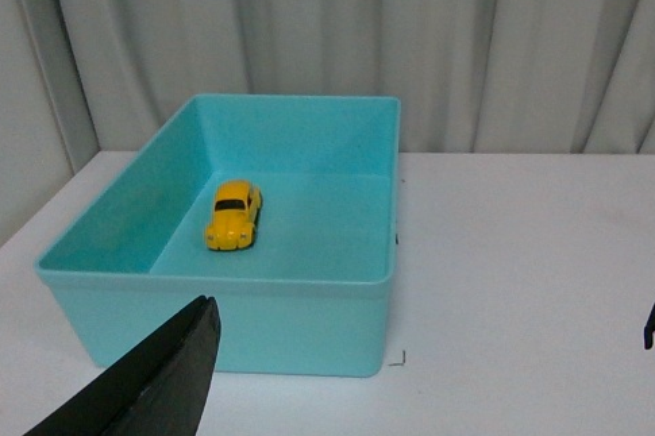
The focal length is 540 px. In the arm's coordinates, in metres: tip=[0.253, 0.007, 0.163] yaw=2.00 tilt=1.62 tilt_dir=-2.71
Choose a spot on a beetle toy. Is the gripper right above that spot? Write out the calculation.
Beetle toy: pixel (234, 215)
Going straight down, the gripper lands: below the picture
Gap right in the picture: about -0.143 m
Gap up in the picture: about 0.371 m
Picture right, in the arm's axes = (cos(yaw), sin(yaw)) = (cos(2.00), sin(2.00)) = (-0.416, 0.909)
Picture up, in the arm's axes = (-sin(yaw), cos(yaw)) = (-0.909, -0.416)
Move = gap right * picture right + gap up * picture up = -0.143 * (-0.416, 0.909) + 0.371 * (-0.909, -0.416) = (-0.278, -0.284) m
Goal = tip + move = (0.253, 0.007) + (-0.278, -0.284) = (-0.025, -0.277) m
Length of the move = sqrt((-0.278)^2 + (-0.284)^2) = 0.397 m
Lined up (within 0.02 m)? 0.397 >= 0.02, so no
